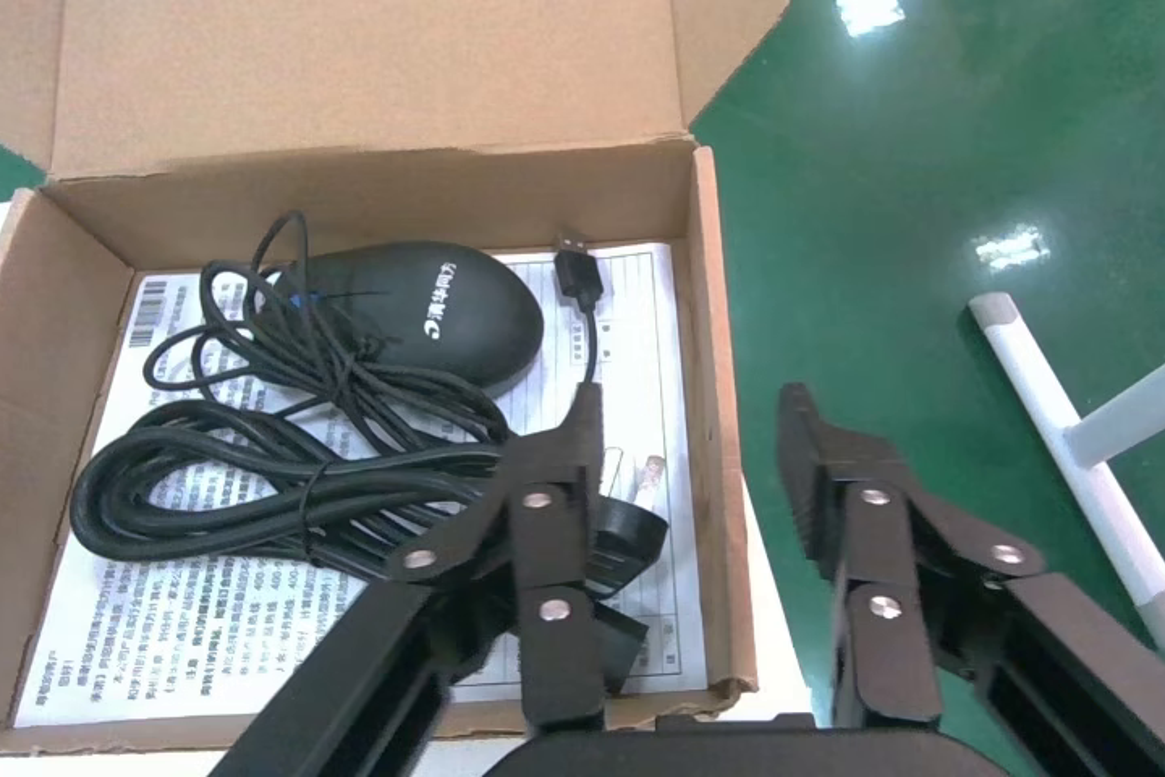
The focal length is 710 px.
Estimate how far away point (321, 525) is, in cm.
20.5
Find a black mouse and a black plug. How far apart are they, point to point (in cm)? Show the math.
Black mouse: at (424, 292), depth ≈ 23.4 cm
Black plug: at (576, 266), depth ≈ 25.3 cm
Offset across the image ≈ 5.0 cm
Depth offset = 25.3 − 23.4 = 1.9 cm
Distance = √(offset across the image² + depth offset²) = √(5.0² + 1.9²) = 5.3 cm
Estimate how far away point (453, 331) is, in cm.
23.1
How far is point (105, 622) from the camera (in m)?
0.221
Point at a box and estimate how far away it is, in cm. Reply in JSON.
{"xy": [471, 122], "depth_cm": 22.6}
